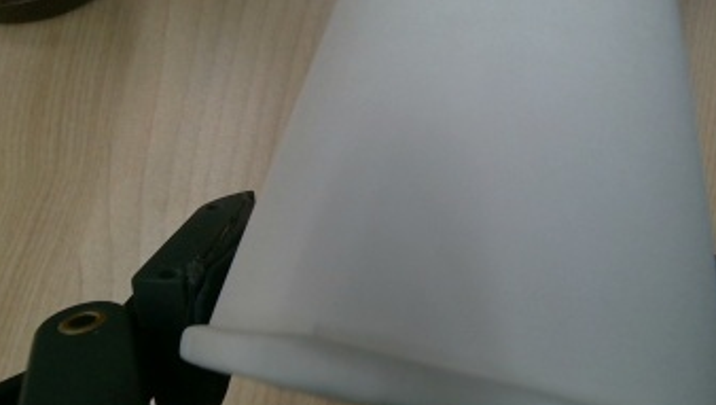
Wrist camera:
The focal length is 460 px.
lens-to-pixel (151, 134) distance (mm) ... 163
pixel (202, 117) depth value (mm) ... 164
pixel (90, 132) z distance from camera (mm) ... 161
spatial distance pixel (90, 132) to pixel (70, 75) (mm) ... 21
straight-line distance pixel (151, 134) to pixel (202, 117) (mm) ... 18
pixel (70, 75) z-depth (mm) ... 163
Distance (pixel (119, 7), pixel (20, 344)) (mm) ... 121
